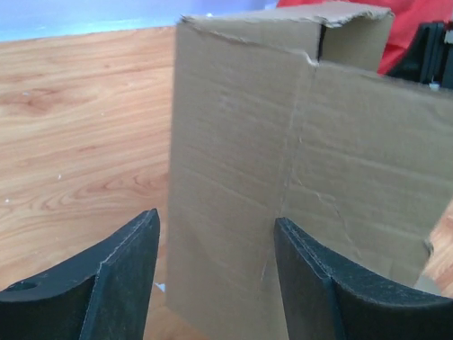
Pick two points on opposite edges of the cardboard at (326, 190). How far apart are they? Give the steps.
Physical span ≈ 12.1 cm
Edge pixels: (170, 183), (452, 196)
Span in pixels = √((452 - 170)² + (196 - 183)²) = 282 px
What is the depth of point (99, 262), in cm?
9.2
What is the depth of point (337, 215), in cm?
14.5
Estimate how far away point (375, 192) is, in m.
0.135
